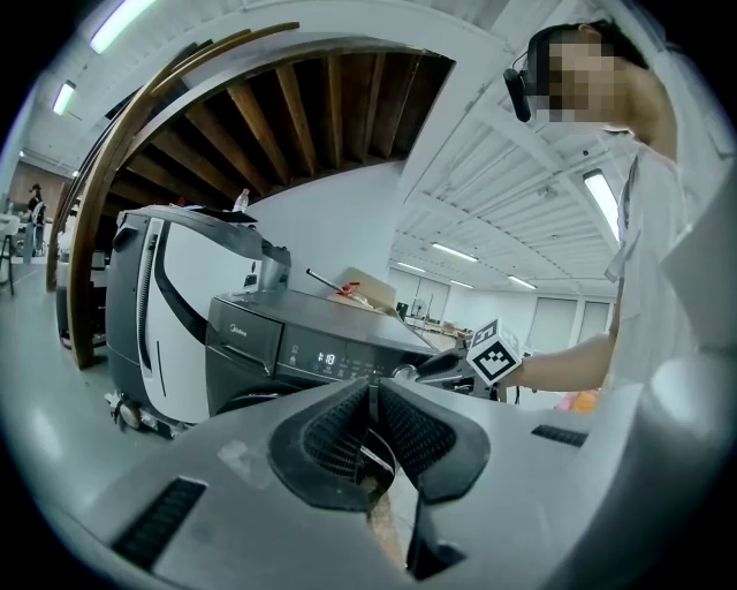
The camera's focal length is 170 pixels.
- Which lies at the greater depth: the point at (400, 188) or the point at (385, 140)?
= point at (400, 188)
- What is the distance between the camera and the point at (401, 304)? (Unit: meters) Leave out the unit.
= 5.78
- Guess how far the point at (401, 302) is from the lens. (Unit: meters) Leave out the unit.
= 5.85
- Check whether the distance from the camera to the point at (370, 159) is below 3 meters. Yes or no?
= Yes.
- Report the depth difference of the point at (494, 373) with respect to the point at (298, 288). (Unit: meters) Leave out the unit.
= -1.37
